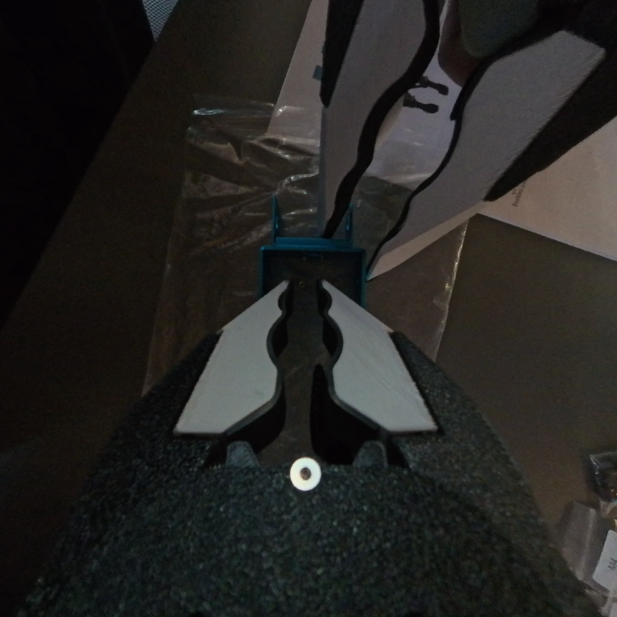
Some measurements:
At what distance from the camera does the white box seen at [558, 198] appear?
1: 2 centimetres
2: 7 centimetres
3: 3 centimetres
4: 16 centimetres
4
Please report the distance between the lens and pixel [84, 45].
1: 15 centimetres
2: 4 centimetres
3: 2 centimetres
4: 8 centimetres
1
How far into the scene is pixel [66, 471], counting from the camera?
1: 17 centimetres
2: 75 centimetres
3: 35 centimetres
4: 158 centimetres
1
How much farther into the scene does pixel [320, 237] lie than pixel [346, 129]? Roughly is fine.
4 centimetres
